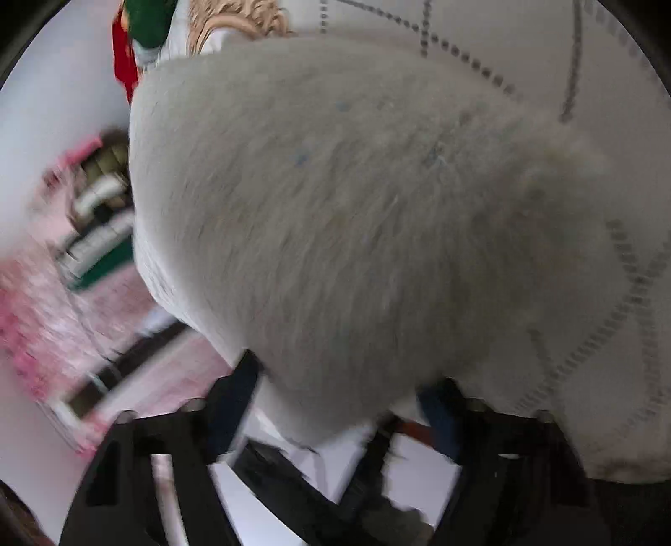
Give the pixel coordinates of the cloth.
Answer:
(235, 17)

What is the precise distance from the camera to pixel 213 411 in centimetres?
7.1
